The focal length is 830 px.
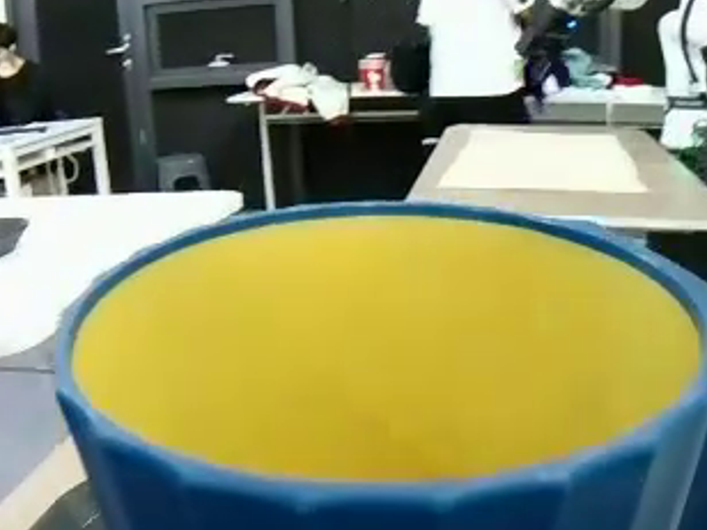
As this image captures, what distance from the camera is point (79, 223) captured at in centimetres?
104.2

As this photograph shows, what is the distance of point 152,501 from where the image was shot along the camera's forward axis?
69mm

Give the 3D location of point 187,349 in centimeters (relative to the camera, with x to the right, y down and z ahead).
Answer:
(-2.4, 1.2, 11.5)

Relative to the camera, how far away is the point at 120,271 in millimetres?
107

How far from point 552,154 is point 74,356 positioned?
6.372 ft

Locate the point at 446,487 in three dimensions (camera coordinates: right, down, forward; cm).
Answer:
(0.7, 1.7, 6.2)

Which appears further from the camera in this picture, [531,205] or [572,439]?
[531,205]

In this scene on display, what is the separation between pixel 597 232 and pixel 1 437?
2.437 meters

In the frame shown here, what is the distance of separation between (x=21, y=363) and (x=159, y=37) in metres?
4.472

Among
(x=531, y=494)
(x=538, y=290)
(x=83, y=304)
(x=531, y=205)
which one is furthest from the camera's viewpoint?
(x=531, y=205)

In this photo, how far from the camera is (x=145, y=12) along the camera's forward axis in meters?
4.750

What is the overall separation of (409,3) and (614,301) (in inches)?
182.29

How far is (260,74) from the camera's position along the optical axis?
14.351ft

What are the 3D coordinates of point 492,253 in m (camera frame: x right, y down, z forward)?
(0.021, -0.002, 0.126)

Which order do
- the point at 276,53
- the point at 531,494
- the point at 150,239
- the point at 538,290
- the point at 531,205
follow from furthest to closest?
the point at 276,53, the point at 531,205, the point at 150,239, the point at 538,290, the point at 531,494

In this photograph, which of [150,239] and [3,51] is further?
[3,51]

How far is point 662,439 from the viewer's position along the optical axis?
0.225ft

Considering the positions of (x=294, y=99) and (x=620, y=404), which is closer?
(x=620, y=404)

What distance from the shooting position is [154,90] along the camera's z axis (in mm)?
4846

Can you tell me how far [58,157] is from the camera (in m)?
3.902

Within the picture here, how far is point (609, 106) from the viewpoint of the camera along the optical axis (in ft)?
10.139

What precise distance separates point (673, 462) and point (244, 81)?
483.7 centimetres

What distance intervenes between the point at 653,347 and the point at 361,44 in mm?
4661
